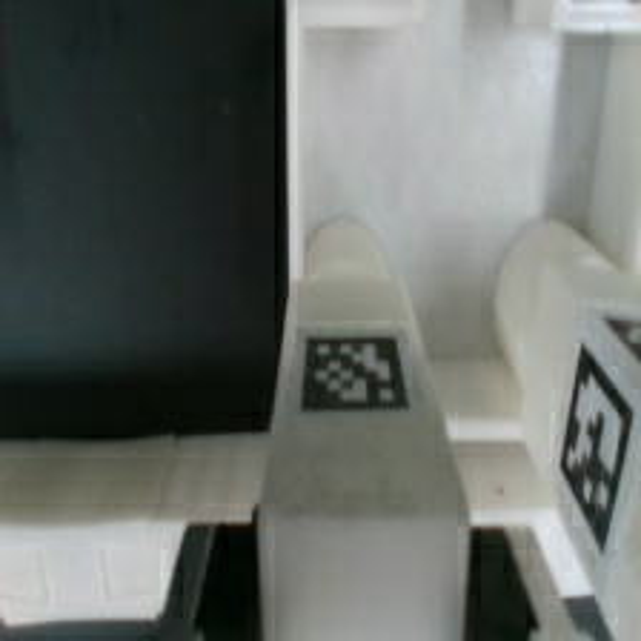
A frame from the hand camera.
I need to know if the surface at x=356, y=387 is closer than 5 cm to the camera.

no

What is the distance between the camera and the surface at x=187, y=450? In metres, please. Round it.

0.17

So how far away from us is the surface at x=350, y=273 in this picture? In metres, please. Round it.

0.14

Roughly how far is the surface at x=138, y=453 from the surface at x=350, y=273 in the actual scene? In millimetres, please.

88

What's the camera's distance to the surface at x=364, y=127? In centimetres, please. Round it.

15

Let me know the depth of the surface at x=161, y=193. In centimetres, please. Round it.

15

